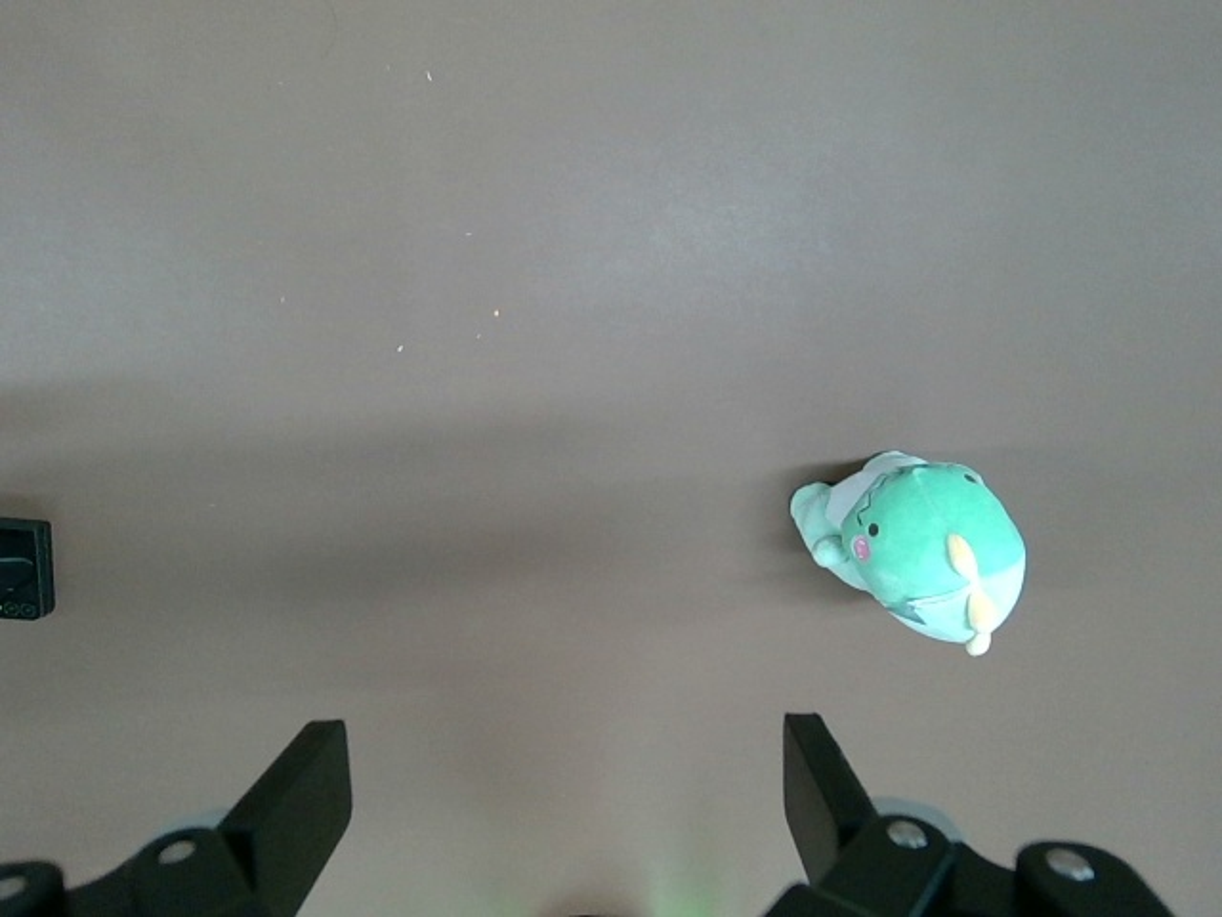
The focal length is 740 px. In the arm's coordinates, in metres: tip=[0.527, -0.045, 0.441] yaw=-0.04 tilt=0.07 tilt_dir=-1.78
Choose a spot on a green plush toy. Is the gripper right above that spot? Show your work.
Green plush toy: pixel (909, 530)
Spot straight below the gripper: (602, 437)
Offset right in the image ≈ 0.185 m
Offset up in the image ≈ -0.033 m
Image right, in the arm's axes = (cos(yaw), sin(yaw)) = (cos(-0.04), sin(-0.04)) = (0.999, -0.040)
Image up, in the arm's axes = (-sin(yaw), cos(yaw)) = (0.040, 0.999)
Move = offset right * image right + offset up * image up = 0.185 * (0.999, -0.040) + (-0.033) * (0.040, 0.999) = (0.183, -0.040) m
Goal = tip + move = (0.527, -0.045) + (0.183, -0.040) = (0.710, -0.085) m
Length of the move = sqrt(0.183^2 + (-0.040)^2) = 0.187 m
Lined up (within 0.02 m)? 0.187 >= 0.02, so no
